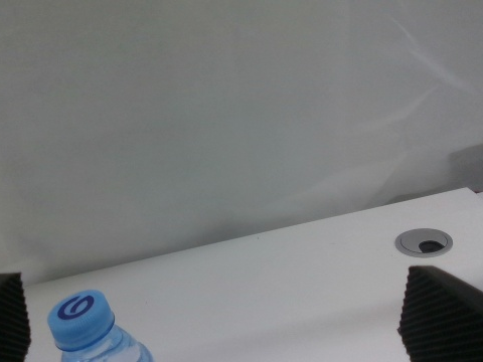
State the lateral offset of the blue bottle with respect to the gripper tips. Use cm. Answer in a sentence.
That's 5.9 centimetres to the left.
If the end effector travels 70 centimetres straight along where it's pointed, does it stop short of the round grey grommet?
No.
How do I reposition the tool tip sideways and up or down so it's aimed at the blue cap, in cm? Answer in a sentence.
You'd go 6.5 centimetres to the left and 6.8 centimetres down.
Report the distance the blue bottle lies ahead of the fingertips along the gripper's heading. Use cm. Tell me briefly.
Approximately 8.2 centimetres.
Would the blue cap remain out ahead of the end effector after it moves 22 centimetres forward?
No.
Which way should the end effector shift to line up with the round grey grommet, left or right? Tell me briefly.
Going by the photo, right.
